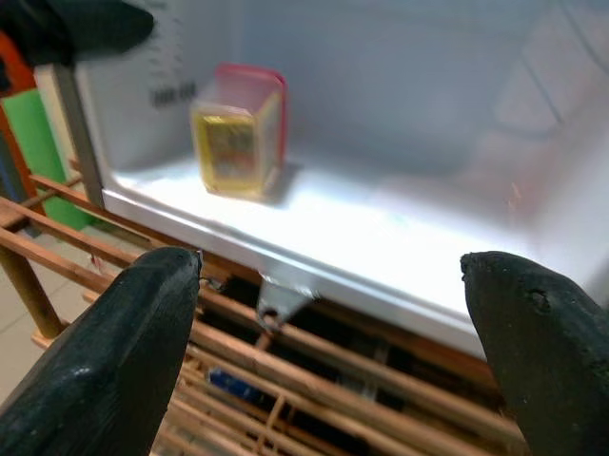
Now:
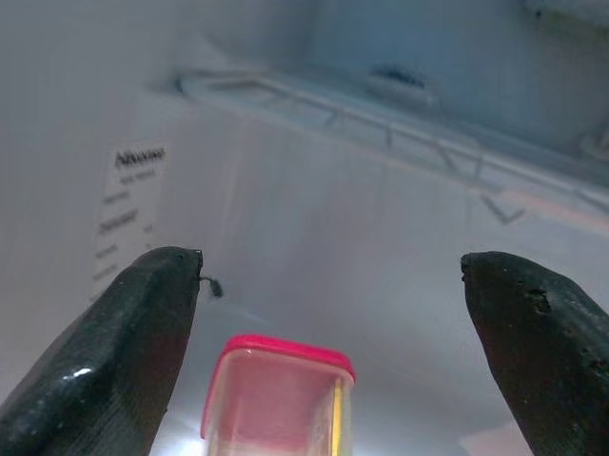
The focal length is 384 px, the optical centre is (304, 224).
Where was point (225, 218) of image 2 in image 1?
[226, 37]
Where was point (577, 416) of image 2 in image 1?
on the gripper
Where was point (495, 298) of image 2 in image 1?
on the gripper
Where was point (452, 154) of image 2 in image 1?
out of view
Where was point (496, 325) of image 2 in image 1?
on the gripper
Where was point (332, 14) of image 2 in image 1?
out of view
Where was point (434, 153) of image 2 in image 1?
out of view
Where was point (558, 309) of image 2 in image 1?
on the gripper
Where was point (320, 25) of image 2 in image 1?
out of view
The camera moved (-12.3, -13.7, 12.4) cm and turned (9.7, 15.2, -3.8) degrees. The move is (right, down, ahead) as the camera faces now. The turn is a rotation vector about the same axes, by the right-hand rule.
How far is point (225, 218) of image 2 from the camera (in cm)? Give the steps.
In image 1: (226, 37)
Lens distortion: small
With the camera's turn undone = (226, 37) rotated by (-9.7, -15.2, 3.8) degrees = (132, 92)
Parallax in y = 92 − 218 = -126 px
Pixels from centre = 92 − 224 = -132 px
Depth = (focal length × move down − pixels from centre × move ahead) / parallax = (384 × (-13.7) − (-132) × 12.4) / (-126) = (-5260.8 − (-1636.8)) / (-126) = -3624 / (-126) = 28.8 cm
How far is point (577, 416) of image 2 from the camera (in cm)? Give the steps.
In image 1: it moves with the camera, so can't triangulate
Estimated depth ≈ 6.1 cm
